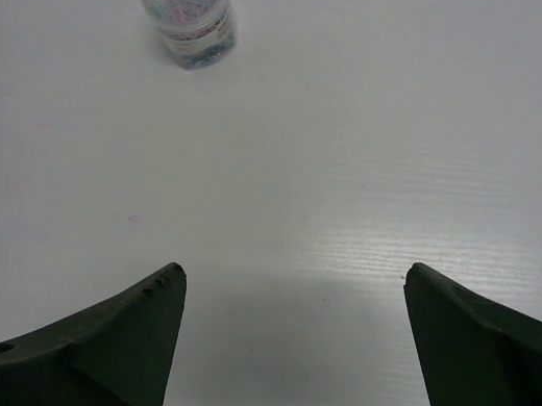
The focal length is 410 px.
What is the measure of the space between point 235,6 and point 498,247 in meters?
0.269

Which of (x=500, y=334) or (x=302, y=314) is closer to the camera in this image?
(x=500, y=334)

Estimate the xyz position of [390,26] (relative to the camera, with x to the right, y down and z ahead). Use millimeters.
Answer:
(91, -135, 309)

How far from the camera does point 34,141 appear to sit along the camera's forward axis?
0.333m

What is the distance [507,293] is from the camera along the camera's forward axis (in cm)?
25.9

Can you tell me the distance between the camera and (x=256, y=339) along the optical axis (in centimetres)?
27.8

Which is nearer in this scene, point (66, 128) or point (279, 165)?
point (279, 165)

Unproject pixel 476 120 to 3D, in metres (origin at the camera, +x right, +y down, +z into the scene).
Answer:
(0.148, -0.060, 0.284)

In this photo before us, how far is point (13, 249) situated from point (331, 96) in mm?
264

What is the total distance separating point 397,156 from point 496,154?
0.069 meters

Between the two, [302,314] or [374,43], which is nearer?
[302,314]

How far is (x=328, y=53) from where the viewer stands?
31.1 cm

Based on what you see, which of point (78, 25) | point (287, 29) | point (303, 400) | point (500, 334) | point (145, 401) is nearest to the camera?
point (500, 334)

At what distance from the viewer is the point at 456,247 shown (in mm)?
270

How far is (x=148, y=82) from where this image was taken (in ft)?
1.076

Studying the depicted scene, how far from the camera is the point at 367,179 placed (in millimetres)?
288

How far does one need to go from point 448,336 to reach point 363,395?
0.182 metres

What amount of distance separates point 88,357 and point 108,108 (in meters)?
0.283

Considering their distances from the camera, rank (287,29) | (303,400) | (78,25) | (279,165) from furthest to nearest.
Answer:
(78,25)
(287,29)
(279,165)
(303,400)

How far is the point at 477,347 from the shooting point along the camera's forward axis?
86 millimetres

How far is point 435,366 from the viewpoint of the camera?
0.372ft

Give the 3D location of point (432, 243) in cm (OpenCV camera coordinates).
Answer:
(11.0, 2.7, 27.2)
